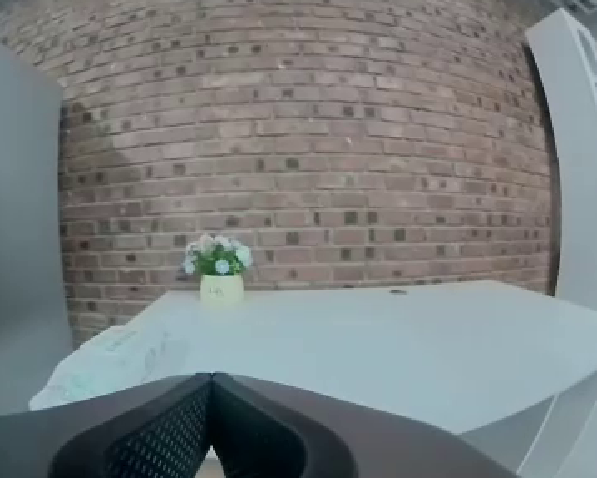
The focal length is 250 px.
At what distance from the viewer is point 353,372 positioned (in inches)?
13.91

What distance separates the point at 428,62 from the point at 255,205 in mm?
874

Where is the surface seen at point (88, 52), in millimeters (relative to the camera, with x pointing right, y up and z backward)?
(-716, 726, -594)

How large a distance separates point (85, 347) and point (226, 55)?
0.90 m

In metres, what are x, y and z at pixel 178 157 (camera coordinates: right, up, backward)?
(-0.364, 0.264, -0.707)

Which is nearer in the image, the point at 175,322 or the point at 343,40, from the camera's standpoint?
the point at 175,322

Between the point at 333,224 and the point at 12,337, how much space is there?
39.31 inches

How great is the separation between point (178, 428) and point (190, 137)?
808 millimetres

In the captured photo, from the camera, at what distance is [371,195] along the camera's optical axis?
2.770 feet

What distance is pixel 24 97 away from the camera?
37.4 centimetres

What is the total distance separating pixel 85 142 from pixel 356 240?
985mm

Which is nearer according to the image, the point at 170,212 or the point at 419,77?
the point at 170,212

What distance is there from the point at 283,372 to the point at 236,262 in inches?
13.27

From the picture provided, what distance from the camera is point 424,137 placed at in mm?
875

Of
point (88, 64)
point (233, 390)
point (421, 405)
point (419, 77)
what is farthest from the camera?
point (419, 77)

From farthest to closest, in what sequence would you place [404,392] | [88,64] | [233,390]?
[88,64]
[404,392]
[233,390]

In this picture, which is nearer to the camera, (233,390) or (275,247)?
(233,390)

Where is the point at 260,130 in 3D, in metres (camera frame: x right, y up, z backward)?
(-0.108, 0.341, -0.756)

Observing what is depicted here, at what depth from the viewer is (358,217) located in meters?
0.84

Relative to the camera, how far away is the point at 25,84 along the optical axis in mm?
370

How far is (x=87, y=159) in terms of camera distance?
2.081 ft

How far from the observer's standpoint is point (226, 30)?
27.80 inches

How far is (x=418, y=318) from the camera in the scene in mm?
568
